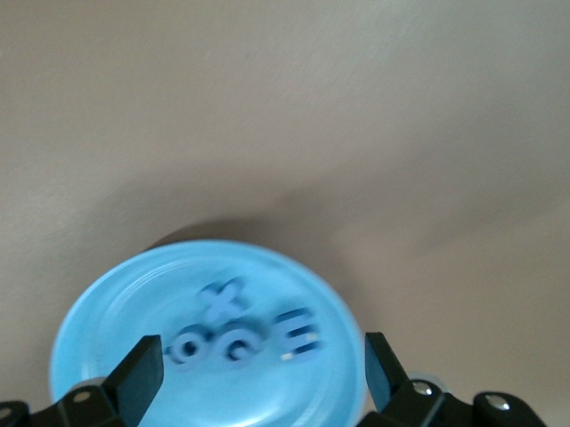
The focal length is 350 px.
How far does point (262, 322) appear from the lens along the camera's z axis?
232 mm

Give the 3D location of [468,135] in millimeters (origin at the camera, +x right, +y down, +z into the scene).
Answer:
(116, -51, 220)

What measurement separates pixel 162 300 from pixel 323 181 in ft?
0.423

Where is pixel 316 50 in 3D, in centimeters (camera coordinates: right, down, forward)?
(1.7, -9.7, 20.3)

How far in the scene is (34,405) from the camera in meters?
0.242

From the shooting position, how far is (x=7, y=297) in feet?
0.739

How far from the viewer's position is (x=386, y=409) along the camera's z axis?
0.300 feet

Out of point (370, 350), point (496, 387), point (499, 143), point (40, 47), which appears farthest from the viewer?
point (496, 387)

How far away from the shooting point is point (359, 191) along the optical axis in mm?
224

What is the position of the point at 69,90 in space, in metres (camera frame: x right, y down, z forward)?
(-0.127, -0.073, 0.199)

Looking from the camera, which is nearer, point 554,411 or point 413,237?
point 413,237

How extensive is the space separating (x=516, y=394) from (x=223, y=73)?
319 mm

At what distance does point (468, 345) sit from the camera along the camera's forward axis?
0.255 m

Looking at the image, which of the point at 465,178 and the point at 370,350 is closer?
the point at 370,350

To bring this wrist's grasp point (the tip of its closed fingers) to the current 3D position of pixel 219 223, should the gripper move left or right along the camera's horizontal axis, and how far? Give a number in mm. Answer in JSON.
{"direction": "left", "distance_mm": 33}

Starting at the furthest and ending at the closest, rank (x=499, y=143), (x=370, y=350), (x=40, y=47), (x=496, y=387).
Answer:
(x=496, y=387) > (x=499, y=143) > (x=40, y=47) > (x=370, y=350)

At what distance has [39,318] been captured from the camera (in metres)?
0.230

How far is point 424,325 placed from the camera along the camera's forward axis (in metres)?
0.249

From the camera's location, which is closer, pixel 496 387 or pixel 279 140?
pixel 279 140

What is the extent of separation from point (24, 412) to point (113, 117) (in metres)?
0.159

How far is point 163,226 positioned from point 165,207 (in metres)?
0.012

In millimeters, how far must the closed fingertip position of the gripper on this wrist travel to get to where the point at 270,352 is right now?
80

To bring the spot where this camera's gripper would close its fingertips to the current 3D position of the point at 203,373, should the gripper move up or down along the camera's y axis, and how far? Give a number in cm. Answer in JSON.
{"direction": "down", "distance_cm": 4.9}

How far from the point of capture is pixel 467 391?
26.5 cm

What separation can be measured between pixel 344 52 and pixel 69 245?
0.210m

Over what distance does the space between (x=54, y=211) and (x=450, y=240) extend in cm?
25.9

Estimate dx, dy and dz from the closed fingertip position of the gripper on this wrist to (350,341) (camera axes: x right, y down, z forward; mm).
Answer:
(52, 22, 59)
